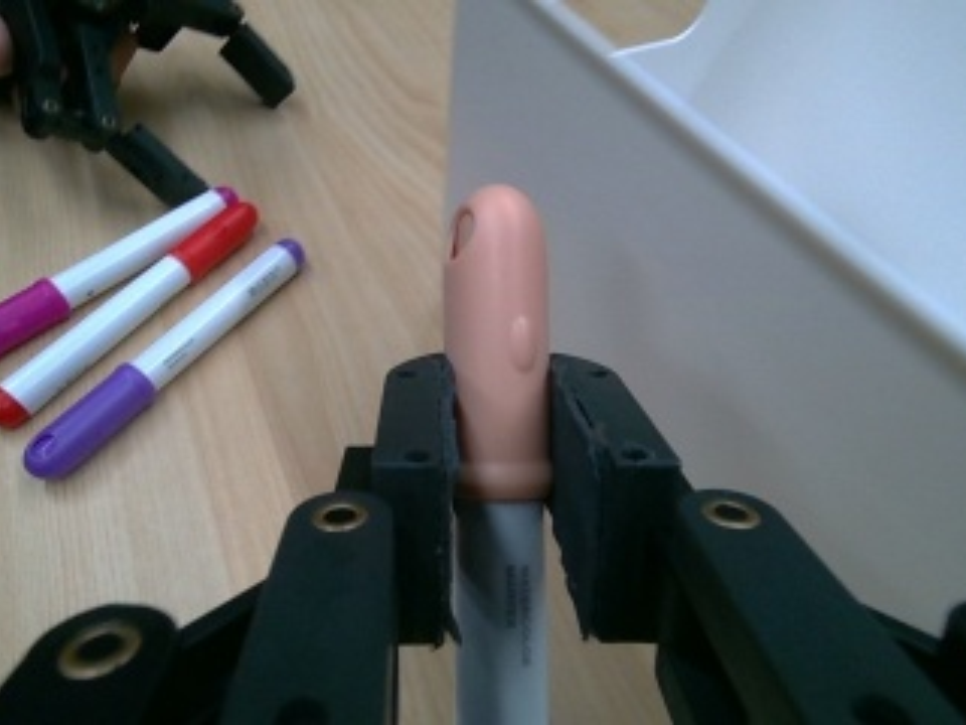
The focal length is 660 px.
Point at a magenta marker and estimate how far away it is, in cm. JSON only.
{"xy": [37, 309], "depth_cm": 25.2}
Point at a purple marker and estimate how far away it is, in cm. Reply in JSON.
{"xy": [95, 418], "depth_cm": 22.5}
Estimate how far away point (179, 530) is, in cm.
21.7
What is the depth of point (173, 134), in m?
0.349
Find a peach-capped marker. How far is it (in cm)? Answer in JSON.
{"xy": [493, 267], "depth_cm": 10.6}
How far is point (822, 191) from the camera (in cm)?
28.3
